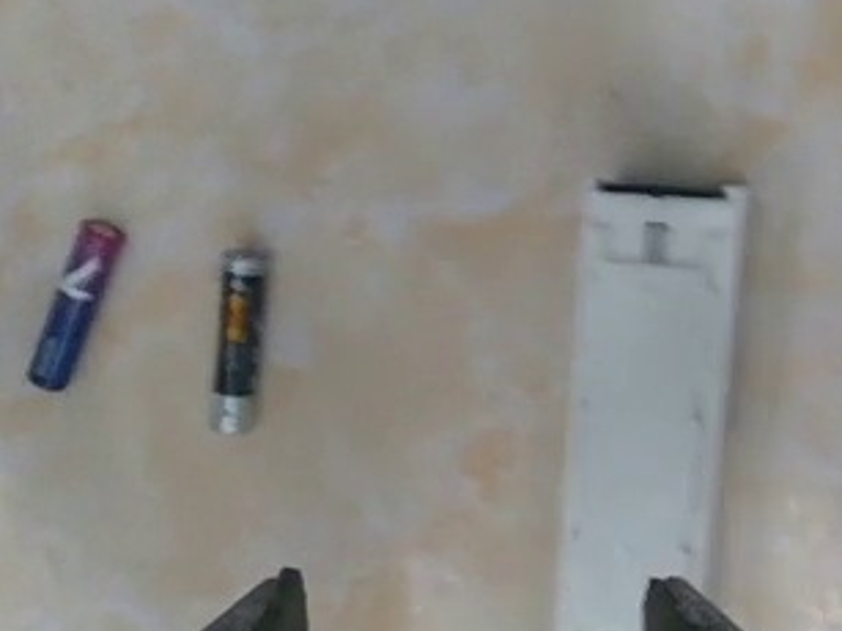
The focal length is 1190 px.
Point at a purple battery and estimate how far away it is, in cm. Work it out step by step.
Location: (97, 251)
Endpoints: (44, 388), (106, 224)
Apparent span = √((106 − 44)² + (388 − 224)²) = 175 px
True span ≈ 4.4 cm
Depth = focal length × true span ÷ apparent span = 1190 × 4.4 ÷ 175 = 29.9 cm
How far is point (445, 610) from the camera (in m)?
0.277
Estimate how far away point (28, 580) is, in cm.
31.5
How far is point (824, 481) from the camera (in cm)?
24.2
